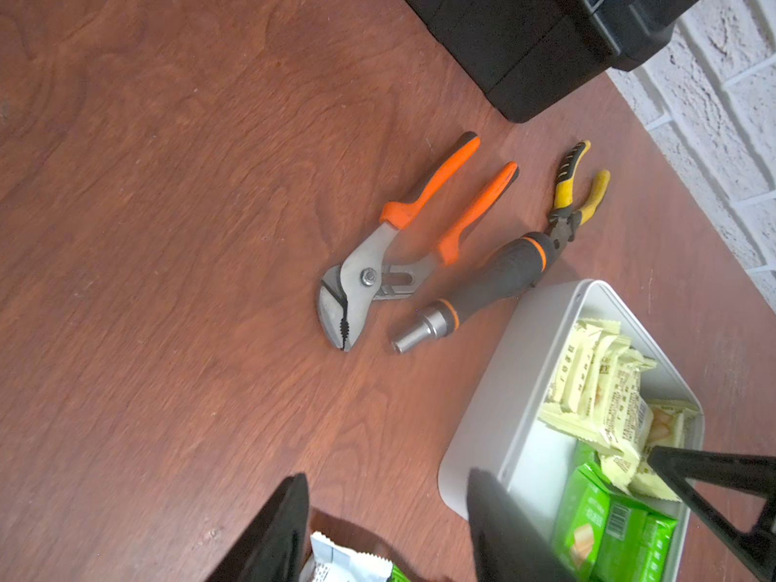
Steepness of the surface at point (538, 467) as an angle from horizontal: 1 deg
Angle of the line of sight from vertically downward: 27 deg
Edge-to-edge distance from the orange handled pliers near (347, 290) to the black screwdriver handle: 15 mm
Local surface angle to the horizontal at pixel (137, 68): 0 deg
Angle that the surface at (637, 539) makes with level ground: 83 deg
